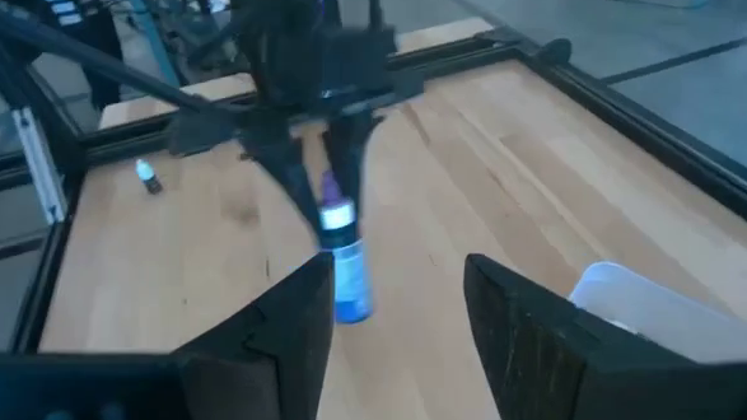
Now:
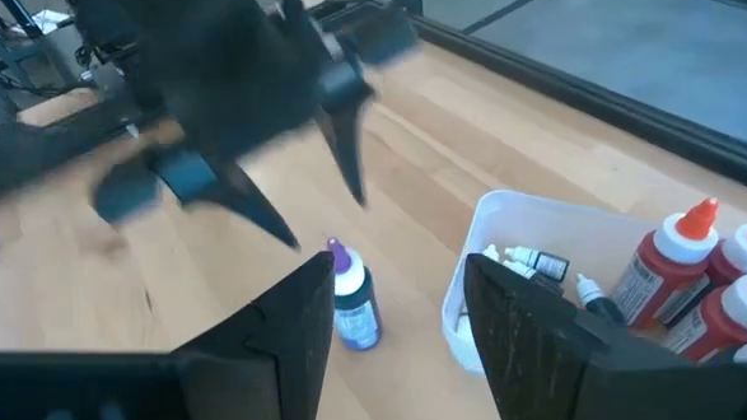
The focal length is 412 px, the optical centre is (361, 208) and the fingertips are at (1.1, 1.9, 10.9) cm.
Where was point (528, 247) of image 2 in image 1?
[627, 324]
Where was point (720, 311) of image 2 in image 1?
out of view
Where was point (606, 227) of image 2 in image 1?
[717, 329]
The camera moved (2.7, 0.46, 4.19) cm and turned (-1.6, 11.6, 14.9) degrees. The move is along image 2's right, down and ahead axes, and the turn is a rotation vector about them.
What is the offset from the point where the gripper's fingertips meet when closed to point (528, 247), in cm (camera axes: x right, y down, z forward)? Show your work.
Match in image 1: (627, 324)
Lens distortion: small
Corrected for the turn = (627, 324) rotated by (1.6, -11.6, -14.9) degrees = (537, 246)
Shift in x = 537 − 528 = 9 px, too small to triangulate
Estimated depth ≈ 34.3 cm
Right of the camera = (x − centre x) × depth ÷ focal length = (528 − 361) × 34.3 ÷ 412 = 13.9 cm
Down from the camera = (y − centre y) × depth ÷ focal length = (247 − 208) × 34.3 ÷ 412 = 3.2 cm
Offset = (right, down, depth) − fingertips = (13.9, 3.2, 34.3) − (1.1, 1.9, 10.9) = (12.8, 1.3, 23.4) cm
If I closed now, would that point be between the fingertips? no
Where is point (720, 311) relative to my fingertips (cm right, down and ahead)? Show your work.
Match in image 1: out of view, so can't triangulate
Estimated depth ≈ 22.2 cm
Right of the camera ≈ 19.7 cm
Down from the camera ≈ 5.6 cm
Offset = (right, down, depth) − fingertips = (19.7, 5.6, 22.2) − (1.1, 1.9, 10.9) = (18.6, 3.7, 11.3) cm
If I closed now, would that point be between the fingertips? no
